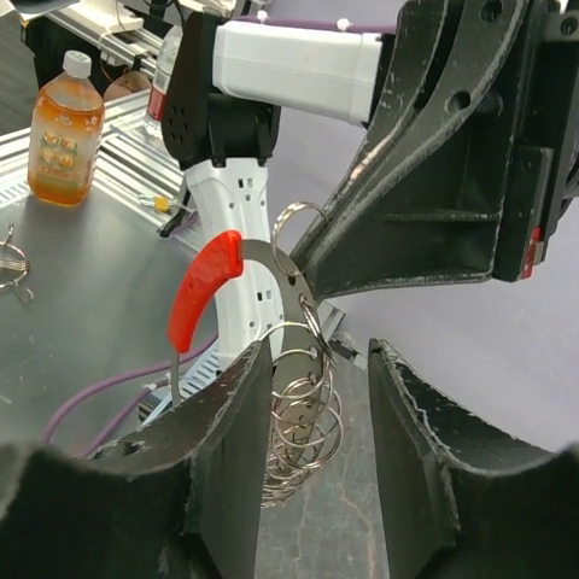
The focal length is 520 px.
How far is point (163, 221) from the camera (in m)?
0.801
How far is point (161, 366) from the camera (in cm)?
60.3
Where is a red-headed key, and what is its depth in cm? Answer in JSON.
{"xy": [216, 265], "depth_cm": 19.0}
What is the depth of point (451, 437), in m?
0.079
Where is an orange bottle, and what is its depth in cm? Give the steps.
Position in the image: (66, 126)
Opposite edges: (54, 202), (79, 52)
Apparent size = sqrt((79 - 54)^2 + (202 - 52)^2) = 152 px
True size ≈ 20.2 cm
Distance from the camera = focal length * true size / apparent size = 520 * 20.2 / 152 = 69.1 cm
